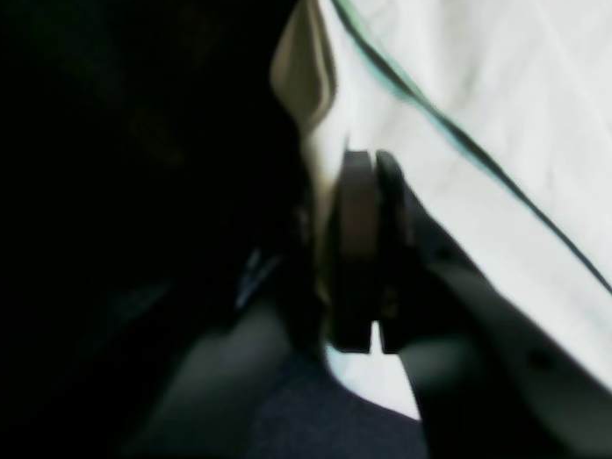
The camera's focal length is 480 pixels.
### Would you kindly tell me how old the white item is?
I'm sorry, but I can't tell the white item's age from this photo.

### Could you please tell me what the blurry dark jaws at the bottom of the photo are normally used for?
They appear to be a gripper's jaws, which are normally used for grasping and holding things.

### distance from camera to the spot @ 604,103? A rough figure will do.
20 cm.

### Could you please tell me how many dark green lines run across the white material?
One dark green line runs across the white material.

